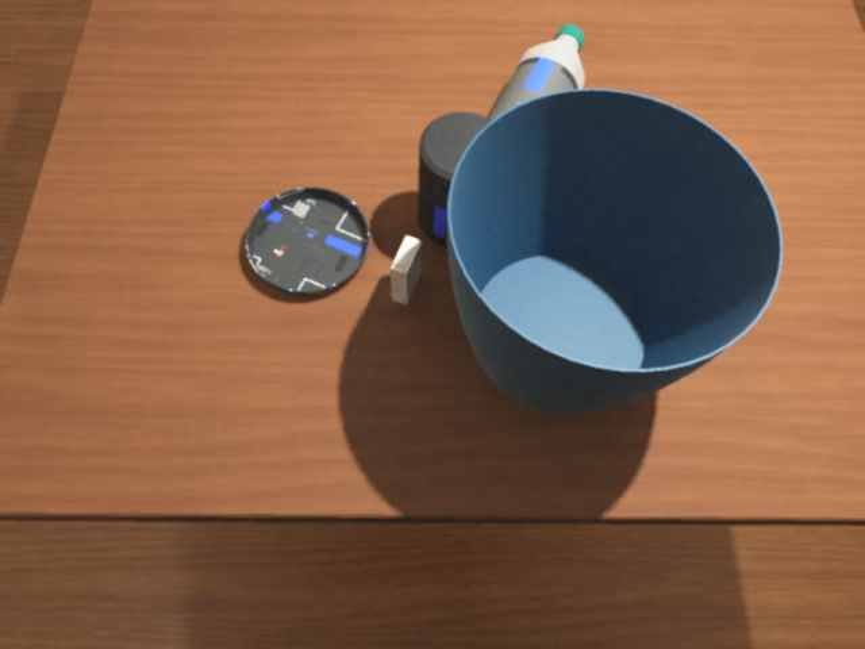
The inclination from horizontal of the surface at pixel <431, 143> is 2°.
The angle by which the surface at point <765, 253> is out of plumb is 2°.
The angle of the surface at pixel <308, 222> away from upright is 90°.
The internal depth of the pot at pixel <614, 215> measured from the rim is 7 inches.
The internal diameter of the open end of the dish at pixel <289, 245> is 4 inches.
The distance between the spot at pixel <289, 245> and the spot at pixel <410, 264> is 5 inches.
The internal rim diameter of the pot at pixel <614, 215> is 9 inches.
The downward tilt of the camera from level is 65°.
